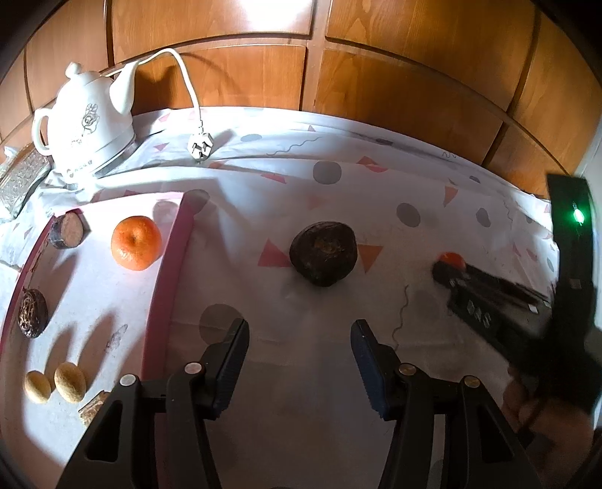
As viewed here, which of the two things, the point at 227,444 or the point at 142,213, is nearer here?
the point at 227,444

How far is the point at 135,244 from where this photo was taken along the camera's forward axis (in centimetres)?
12.7

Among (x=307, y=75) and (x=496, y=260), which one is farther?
(x=307, y=75)

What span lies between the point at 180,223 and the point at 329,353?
134mm

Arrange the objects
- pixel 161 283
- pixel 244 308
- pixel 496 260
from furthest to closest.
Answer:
pixel 496 260 > pixel 244 308 > pixel 161 283

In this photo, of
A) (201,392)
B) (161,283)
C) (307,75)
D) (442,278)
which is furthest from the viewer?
(307,75)

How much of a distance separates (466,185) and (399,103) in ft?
0.574

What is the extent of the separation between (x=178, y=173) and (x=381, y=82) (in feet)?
1.062

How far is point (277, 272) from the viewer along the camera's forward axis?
16.2 cm

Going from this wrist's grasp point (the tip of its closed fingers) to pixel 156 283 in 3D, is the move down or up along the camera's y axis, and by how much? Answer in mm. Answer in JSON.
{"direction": "up", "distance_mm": 23}

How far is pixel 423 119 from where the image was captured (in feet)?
0.986

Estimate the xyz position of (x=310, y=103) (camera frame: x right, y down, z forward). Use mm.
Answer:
(19, -257, 311)

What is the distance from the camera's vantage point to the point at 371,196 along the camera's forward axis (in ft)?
0.758

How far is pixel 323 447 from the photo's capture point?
97 mm

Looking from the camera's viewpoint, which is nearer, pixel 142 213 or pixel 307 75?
pixel 142 213

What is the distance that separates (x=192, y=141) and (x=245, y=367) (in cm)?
25.7

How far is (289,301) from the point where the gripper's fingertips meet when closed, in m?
0.023

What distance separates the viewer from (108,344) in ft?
0.357

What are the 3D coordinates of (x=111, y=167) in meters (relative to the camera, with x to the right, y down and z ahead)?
(-0.274, -0.139, 0.233)

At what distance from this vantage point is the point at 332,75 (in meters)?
0.266

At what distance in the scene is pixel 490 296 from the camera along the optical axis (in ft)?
0.305

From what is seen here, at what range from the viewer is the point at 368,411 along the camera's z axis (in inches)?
4.44

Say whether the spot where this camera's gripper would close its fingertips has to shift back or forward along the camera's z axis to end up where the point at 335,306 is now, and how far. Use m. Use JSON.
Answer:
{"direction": "forward", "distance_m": 0.024}

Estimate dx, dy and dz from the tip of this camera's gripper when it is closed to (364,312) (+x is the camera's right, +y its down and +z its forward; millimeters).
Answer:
(46, 0, 25)

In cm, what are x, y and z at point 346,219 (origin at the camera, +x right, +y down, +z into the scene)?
(4.4, -4.0, 21.0)

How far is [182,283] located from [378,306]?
5.55 inches

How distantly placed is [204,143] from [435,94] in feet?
1.207
